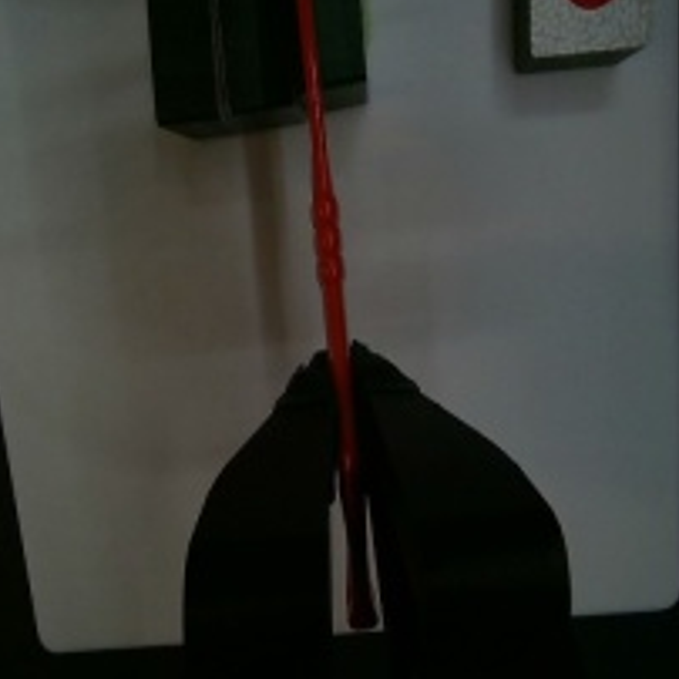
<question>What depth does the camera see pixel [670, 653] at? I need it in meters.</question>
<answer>around 0.219 meters</answer>
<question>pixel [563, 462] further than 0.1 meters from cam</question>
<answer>yep</answer>
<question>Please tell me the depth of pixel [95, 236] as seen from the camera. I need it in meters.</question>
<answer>around 0.206 meters</answer>
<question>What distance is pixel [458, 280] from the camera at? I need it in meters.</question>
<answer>around 0.203 meters</answer>
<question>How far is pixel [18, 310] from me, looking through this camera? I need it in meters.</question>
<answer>around 0.212 meters</answer>
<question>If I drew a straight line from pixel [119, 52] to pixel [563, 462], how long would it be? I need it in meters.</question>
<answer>around 0.209 meters</answer>
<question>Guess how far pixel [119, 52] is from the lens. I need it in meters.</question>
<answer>around 0.195 meters</answer>
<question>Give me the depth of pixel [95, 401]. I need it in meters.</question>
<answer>around 0.217 meters</answer>
